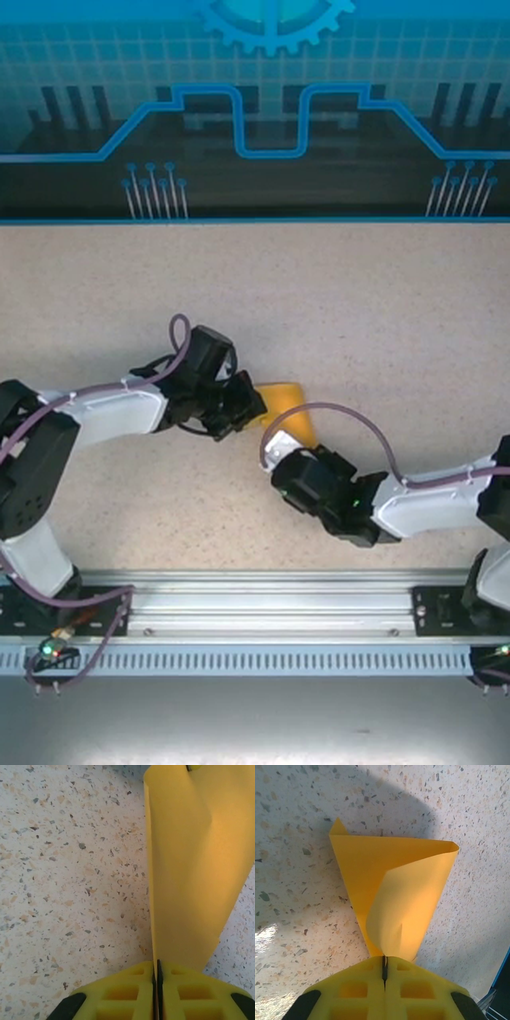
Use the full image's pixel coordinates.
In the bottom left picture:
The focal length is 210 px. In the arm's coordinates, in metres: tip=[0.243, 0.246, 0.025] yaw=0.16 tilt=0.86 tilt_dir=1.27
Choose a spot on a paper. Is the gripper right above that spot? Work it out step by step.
Paper: at (201, 866)
Where the gripper would land: (142, 969)
Gap right in the image ≈ 0.028 m
Gap up in the image ≈ 0.056 m
Image right, in the arm's axes = (cos(yaw), sin(yaw)) = (cos(0.16), sin(0.16)) = (0.987, 0.159)
Image up, in the arm's axes = (-sin(yaw), cos(yaw)) = (-0.159, 0.987)
Move = gap right × image right + gap up × image up = 0.028 × (0.987, 0.159) + 0.056 × (-0.159, 0.987) = (0.019, 0.060) m
New position = tip + move = (0.243, 0.246) + (0.019, 0.060) = (0.262, 0.306) m
Distance to move = √(0.019² + 0.060²) = 0.063 m
Lined up (within 0.02 m)? 0.063 ≥ 0.02, so no
